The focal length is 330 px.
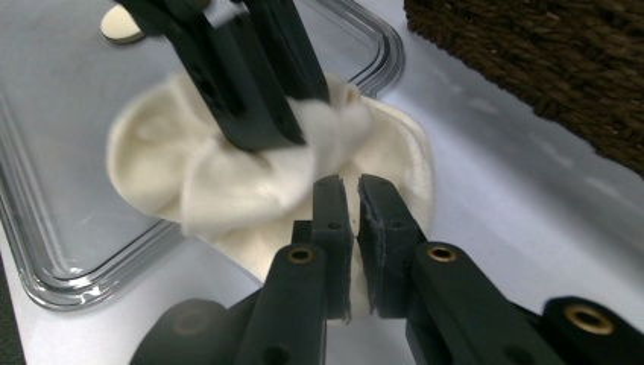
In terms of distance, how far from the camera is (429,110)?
5.90 inches

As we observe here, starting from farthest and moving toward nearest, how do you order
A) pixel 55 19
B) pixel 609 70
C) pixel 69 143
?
1. pixel 55 19
2. pixel 69 143
3. pixel 609 70

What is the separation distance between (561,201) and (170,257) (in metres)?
0.154

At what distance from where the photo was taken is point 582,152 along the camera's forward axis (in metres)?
0.131

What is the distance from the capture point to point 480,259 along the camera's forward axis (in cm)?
11.9

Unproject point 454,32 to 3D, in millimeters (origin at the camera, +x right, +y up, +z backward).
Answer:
(61, 68, -149)

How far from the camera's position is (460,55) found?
0.509ft

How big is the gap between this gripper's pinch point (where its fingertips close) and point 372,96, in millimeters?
63

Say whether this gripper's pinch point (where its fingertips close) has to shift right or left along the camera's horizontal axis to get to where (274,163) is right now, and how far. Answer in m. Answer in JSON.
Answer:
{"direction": "left", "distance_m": 0.022}

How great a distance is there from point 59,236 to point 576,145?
224 mm

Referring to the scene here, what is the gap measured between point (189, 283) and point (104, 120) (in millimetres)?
106

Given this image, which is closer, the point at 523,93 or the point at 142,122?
the point at 142,122

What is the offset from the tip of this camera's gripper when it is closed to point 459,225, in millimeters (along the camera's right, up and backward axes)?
(44, -10, -13)

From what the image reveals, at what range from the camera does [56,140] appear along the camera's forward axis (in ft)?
0.566

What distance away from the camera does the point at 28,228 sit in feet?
0.493

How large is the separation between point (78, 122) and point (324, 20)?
0.145 m

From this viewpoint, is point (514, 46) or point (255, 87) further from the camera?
point (514, 46)

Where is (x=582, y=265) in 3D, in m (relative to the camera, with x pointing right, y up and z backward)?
(0.090, -0.029, -0.113)

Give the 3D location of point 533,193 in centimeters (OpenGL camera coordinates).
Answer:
(8.2, -0.5, -12.7)

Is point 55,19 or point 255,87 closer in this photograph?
point 255,87

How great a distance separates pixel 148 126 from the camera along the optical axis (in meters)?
0.100

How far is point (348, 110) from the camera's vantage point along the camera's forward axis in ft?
0.313

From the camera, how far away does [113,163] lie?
0.322 ft

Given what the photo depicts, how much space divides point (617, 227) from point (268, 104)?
12.9cm

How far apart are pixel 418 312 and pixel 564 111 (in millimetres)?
114

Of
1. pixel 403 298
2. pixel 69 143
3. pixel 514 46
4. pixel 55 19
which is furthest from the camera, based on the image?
pixel 55 19

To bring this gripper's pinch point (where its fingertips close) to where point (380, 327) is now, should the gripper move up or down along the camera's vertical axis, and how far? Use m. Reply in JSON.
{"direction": "down", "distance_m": 0.044}
